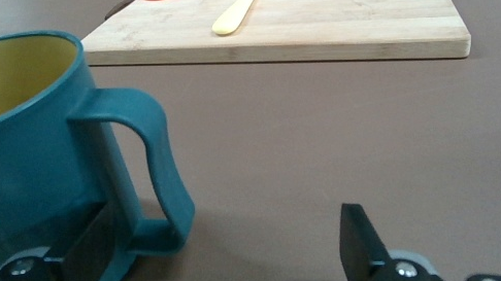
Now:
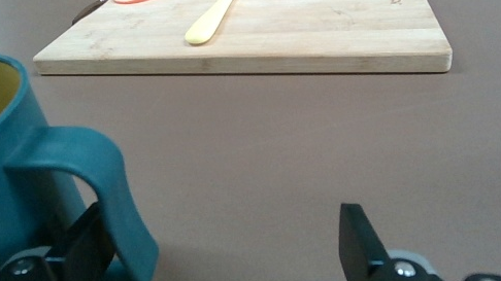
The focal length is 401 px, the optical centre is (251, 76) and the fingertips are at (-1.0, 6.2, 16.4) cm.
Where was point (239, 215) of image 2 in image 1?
[266, 185]
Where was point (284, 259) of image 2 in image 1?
[308, 223]
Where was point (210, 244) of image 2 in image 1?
[240, 209]
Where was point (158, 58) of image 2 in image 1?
[187, 47]
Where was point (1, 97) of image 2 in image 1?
[59, 65]
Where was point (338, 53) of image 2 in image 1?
[359, 40]
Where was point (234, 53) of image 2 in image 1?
[259, 42]
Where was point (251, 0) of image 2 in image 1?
out of view
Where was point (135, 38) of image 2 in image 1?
[165, 31]
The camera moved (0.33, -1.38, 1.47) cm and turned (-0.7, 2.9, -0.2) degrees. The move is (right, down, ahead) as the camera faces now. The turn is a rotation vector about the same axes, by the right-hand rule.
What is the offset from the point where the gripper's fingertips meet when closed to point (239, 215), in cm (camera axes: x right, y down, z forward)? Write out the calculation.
In image 1: (266, 185)
Lens distortion: small
Corrected for the turn = (266, 185) rotated by (0.7, -2.9, 0.2) degrees = (245, 180)
Shift in y = 180 - 215 = -35 px
Pixels from centre = 180 - 76 = 104 px
Depth = (focal length * move down - pixels from centre * move ahead) / shift = (401 * (-1.38) - 104 * 1.47) / (-35) = (-553.38 - 152.88) / (-35) = -706.26 / (-35) = 20.2 cm
Right of the camera = (x - centre x) * depth / focal length = (239 - 251) * 20.2 / 401 = -0.6 cm
Down from the camera = (y - centre y) * depth / focal length = (215 - 76) * 20.2 / 401 = 7.0 cm
Offset = (right, down, depth) - fingertips = (-0.6, 7.0, 20.2) - (-1.0, 6.2, 16.4) = (0.4, 0.8, 3.8) cm
Between the fingers? no
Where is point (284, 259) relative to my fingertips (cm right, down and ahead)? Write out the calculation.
In image 1: (308, 223)
Lens distortion: small
Corrected for the turn = (308, 223) rotated by (0.7, -2.9, 0.2) degrees = (287, 217)
Shift in y = 217 - 259 = -42 px
Pixels from centre = 217 - 76 = 141 px
Depth = (focal length * move down - pixels from centre * move ahead) / shift = (401 * (-1.38) - 141 * 1.47) / (-42) = (-553.38 - 207.27) / (-42) = -760.65 / (-42) = 18.1 cm
Right of the camera = (x - centre x) * depth / focal length = (284 - 251) * 18.1 / 401 = 1.5 cm
Down from the camera = (y - centre y) * depth / focal length = (259 - 76) * 18.1 / 401 = 8.3 cm
Offset = (right, down, depth) - fingertips = (1.5, 8.3, 18.1) - (-1.0, 6.2, 16.4) = (2.5, 2.1, 1.7) cm
Between the fingers? no
